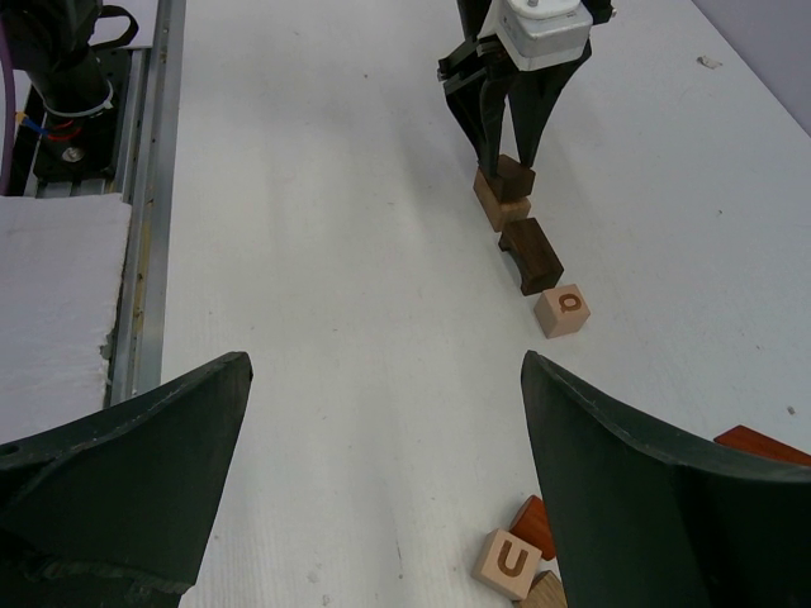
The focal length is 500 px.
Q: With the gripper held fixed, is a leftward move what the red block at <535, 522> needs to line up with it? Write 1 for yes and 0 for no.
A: 1
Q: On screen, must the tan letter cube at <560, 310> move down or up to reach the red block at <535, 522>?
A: down
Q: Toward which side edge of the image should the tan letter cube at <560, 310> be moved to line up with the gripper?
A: left
